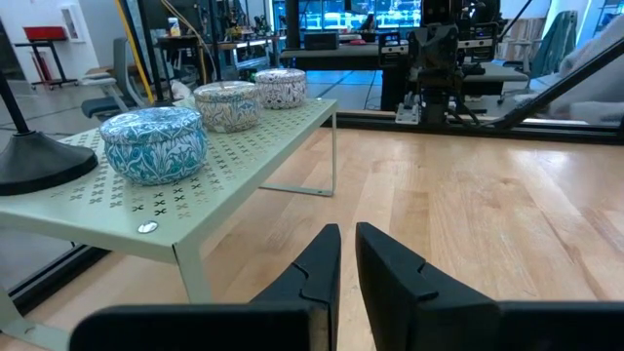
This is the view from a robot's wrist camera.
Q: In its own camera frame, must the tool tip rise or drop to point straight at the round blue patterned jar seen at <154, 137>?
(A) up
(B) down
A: A
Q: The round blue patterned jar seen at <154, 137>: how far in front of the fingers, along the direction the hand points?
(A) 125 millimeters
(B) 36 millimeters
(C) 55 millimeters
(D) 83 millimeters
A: D
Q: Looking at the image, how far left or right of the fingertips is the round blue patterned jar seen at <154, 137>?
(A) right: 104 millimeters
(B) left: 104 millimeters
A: B
